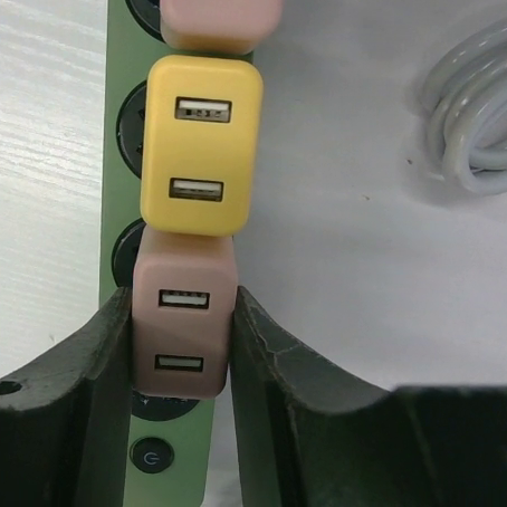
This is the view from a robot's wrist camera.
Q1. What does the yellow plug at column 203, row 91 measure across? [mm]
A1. roughly 25 mm

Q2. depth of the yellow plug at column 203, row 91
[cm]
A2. roughly 10.4 cm

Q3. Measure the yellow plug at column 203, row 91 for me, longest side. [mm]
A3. roughly 39 mm

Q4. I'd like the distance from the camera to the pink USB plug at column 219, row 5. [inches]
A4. roughly 3.9 in

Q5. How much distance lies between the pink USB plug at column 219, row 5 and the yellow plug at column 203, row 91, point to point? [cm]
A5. roughly 1.7 cm

